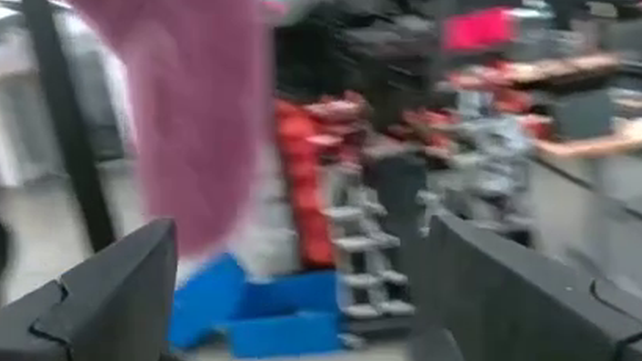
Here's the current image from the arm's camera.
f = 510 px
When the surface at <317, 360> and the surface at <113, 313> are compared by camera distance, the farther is the surface at <317, 360>.
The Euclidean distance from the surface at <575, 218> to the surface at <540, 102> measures 1.3m.
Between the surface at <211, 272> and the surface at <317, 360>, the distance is 0.7m.
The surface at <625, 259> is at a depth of 2.8m.
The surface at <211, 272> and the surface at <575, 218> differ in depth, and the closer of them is the surface at <211, 272>.
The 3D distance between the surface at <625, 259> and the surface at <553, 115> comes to 1.0m.
